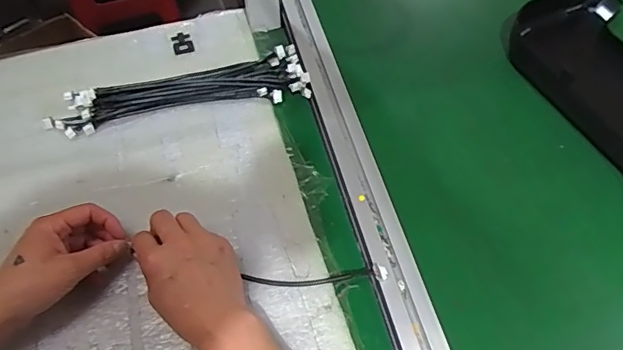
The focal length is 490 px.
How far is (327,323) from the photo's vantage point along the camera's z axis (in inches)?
16.93

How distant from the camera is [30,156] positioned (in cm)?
52.6

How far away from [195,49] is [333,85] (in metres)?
0.180

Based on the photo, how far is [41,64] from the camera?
23.32 inches

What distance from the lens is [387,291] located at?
453 millimetres

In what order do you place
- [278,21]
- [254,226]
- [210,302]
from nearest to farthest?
[210,302]
[254,226]
[278,21]

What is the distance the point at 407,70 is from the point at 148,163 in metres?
0.318

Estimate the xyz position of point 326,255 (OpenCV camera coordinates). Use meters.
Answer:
(0.015, 0.076, 0.469)

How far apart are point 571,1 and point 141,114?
56.8cm

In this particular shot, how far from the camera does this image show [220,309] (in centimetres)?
38.8

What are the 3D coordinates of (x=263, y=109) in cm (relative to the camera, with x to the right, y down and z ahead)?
(-5.5, -7.6, 56.4)

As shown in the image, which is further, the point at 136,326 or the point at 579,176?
the point at 579,176

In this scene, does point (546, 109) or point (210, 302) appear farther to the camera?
point (546, 109)

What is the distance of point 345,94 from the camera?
586 millimetres

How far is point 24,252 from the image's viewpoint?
0.398 m

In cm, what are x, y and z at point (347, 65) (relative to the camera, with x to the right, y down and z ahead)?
(4.4, -13.4, 60.5)

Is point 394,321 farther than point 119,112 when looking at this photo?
No

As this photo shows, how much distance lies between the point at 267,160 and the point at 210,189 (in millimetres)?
66

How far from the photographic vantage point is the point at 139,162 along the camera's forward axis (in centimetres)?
52.3

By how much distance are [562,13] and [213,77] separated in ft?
1.504

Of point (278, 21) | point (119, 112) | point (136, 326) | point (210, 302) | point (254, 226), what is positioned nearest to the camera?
point (210, 302)

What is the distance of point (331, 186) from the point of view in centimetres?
51.5

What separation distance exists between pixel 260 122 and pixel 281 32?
6.55 inches
